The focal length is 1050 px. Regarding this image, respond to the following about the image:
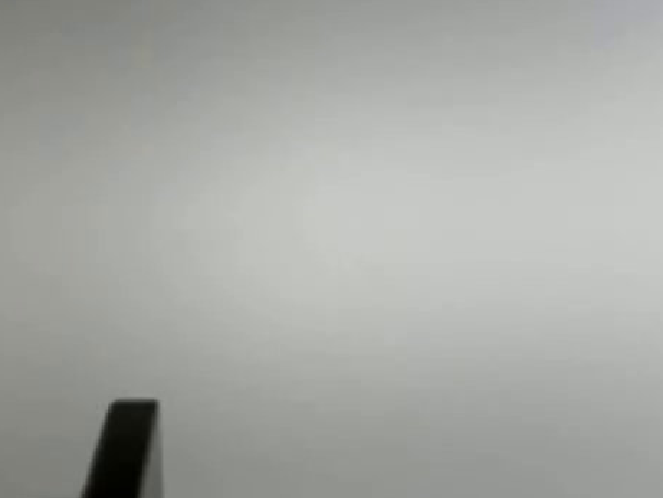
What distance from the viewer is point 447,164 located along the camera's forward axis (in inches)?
18.69

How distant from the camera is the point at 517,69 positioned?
462mm

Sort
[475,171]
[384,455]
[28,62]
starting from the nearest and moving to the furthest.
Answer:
[28,62]
[475,171]
[384,455]

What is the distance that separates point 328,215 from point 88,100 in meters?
0.116

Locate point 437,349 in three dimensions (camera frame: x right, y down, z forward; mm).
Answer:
(51, 48, 511)

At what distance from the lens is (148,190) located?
1.504 feet

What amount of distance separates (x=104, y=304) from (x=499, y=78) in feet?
0.660

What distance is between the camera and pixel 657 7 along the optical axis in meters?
0.462

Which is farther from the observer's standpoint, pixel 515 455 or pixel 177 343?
pixel 515 455

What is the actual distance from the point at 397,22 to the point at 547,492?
0.856 ft

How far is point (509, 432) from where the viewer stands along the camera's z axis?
1.758ft

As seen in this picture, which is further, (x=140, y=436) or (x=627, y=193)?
(x=627, y=193)

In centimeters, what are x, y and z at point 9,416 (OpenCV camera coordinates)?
(-15.4, 8.0, 49.2)

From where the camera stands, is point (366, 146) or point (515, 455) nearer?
point (366, 146)

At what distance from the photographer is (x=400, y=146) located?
18.43 inches

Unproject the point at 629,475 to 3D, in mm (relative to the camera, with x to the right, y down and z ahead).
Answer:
(154, 119, 557)

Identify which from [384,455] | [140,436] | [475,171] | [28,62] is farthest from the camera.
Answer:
[384,455]

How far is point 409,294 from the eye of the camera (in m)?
0.497

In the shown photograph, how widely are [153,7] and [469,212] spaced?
0.167m

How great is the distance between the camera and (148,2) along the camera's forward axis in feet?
1.403

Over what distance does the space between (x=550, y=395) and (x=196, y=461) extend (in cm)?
17.9

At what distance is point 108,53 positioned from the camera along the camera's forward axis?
433mm

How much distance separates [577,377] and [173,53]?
0.831ft
